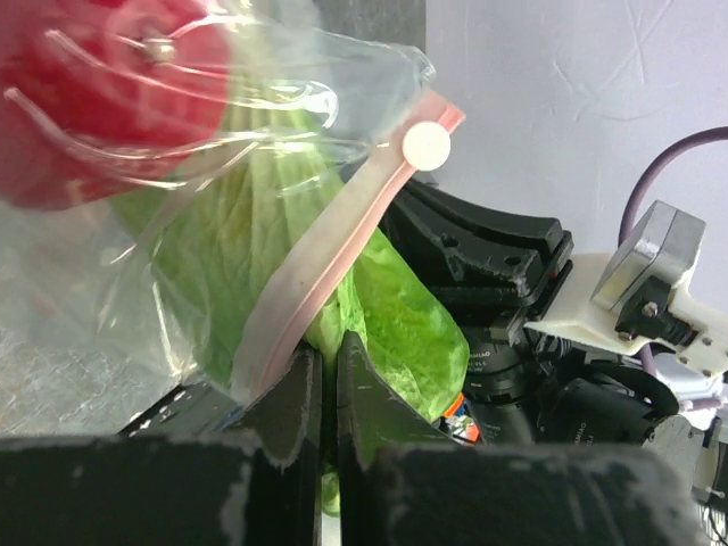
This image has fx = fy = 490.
**1000 mm — is point (515, 80) closer than that to the camera?**
yes

**What is the Euclidean distance between point (716, 199) and point (515, 80)?**
273 mm

**Give me the range from the camera to point (287, 234).**
138 mm

**please estimate depth for point (716, 199)**
585 mm

**How far away does point (437, 281) sit from the point where this was shot?**
269 mm

